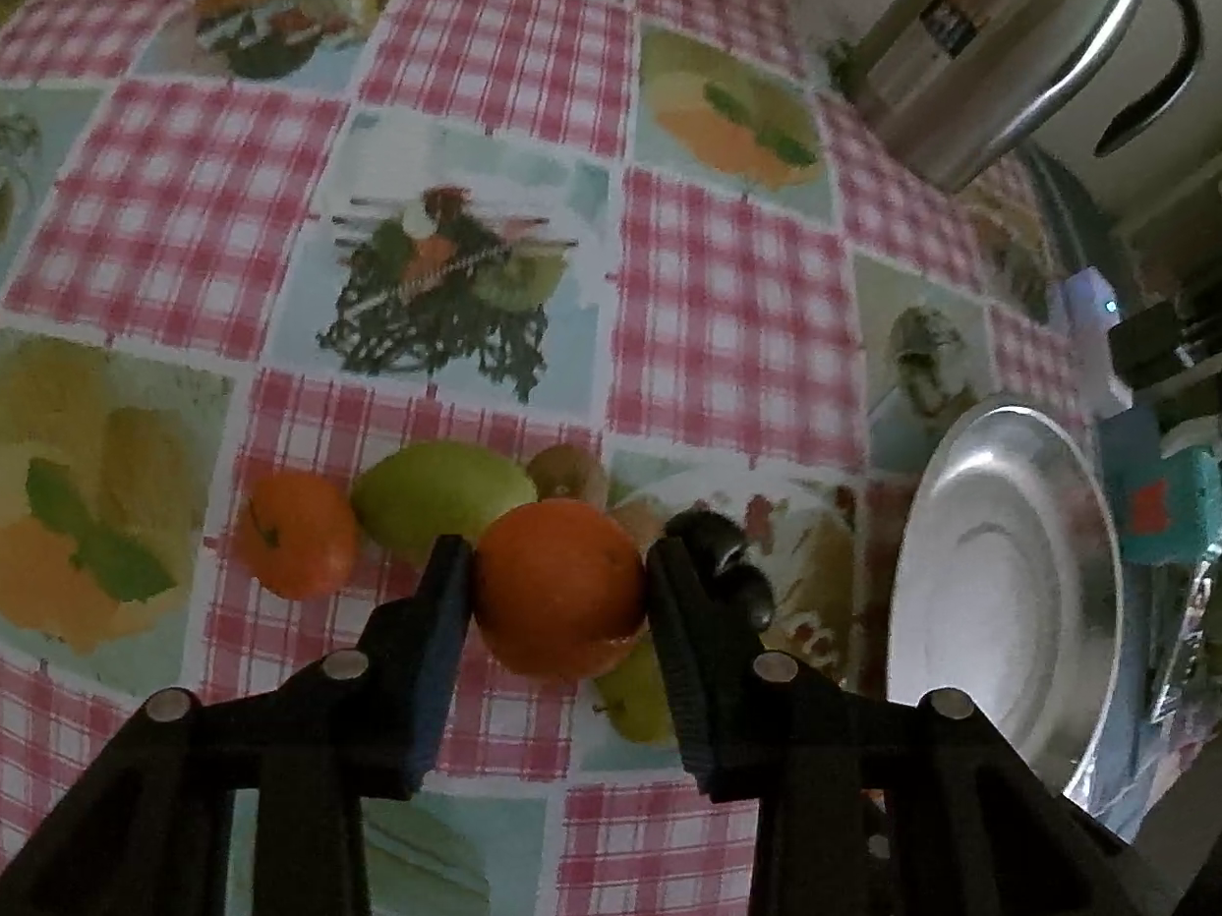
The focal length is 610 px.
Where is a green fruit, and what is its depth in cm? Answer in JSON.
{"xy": [424, 491], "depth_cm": 15.9}
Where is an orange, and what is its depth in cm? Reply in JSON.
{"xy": [560, 576], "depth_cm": 11.0}
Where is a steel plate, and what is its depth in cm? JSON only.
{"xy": [1009, 571], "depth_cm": 24.5}
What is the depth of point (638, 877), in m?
0.16
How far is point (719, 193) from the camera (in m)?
0.26
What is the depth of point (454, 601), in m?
0.10
